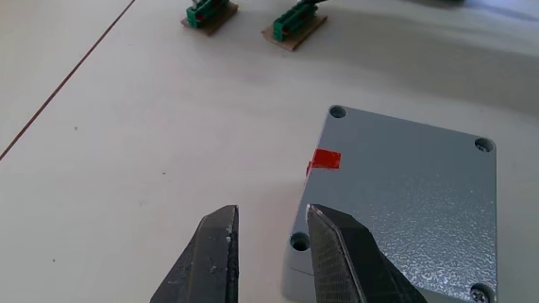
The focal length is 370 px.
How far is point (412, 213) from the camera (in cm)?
14.6
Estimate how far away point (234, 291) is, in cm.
6.5
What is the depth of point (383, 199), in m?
0.149
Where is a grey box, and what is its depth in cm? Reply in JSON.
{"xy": [418, 182], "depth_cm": 15.3}
